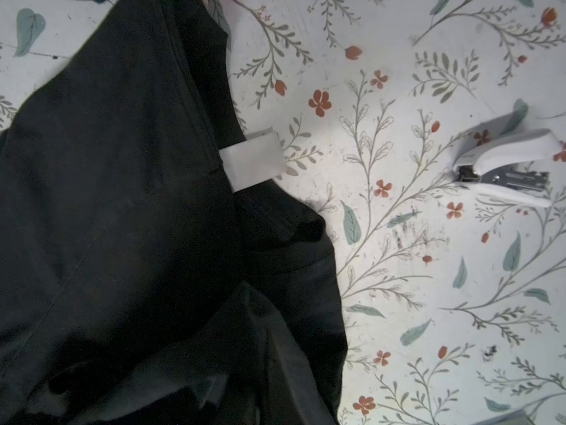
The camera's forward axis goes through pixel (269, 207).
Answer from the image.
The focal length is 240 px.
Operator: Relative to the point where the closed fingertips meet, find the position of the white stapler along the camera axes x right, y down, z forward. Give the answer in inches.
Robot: [6.2, -2.9, 2.8]
